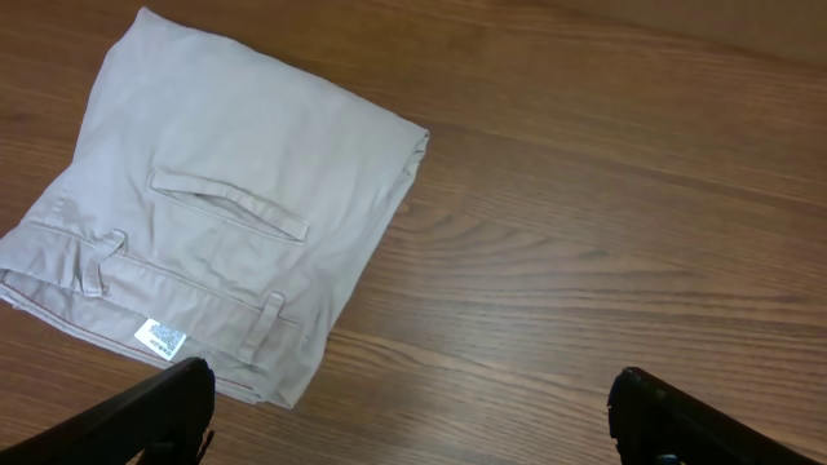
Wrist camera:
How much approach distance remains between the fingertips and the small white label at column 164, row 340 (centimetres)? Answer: 18.3 cm
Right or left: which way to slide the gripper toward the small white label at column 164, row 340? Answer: left
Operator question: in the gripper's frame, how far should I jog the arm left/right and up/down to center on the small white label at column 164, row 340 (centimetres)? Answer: 19.4 cm to the left and 14.5 cm down
